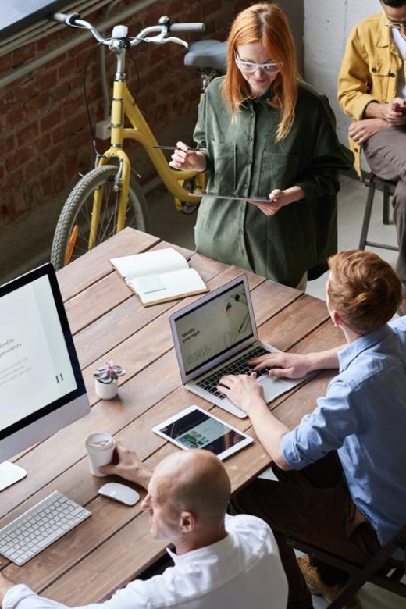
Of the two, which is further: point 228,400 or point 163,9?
point 163,9

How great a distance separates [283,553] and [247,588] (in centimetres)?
96

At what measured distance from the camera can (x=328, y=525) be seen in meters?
3.53

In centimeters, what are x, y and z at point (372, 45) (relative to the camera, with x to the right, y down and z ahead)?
(73, -112, 536)

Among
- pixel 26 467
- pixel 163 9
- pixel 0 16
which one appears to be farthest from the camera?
pixel 163 9

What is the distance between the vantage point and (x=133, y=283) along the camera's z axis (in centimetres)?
407

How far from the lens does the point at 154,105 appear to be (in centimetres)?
628

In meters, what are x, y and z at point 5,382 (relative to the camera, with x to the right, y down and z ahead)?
(-0.50, 0.20, 3.14)

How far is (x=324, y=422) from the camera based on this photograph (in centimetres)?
325

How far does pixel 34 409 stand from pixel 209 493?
2.46ft

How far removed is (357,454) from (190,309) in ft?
2.07

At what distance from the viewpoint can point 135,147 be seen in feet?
20.4

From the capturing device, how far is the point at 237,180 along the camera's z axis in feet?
14.0

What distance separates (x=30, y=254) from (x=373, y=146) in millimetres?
1664

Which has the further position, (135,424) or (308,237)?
(308,237)

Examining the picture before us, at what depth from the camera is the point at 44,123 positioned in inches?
222

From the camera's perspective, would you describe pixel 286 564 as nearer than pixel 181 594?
No

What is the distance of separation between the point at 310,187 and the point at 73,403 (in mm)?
1278

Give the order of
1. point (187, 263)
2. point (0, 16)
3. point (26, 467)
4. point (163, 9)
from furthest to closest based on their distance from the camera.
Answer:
point (163, 9) → point (0, 16) → point (187, 263) → point (26, 467)

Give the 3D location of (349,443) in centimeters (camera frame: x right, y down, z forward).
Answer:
(40, 38, 336)

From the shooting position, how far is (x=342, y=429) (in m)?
3.26

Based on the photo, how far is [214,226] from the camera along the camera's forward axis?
4.39 m

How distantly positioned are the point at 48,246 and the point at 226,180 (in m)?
1.77
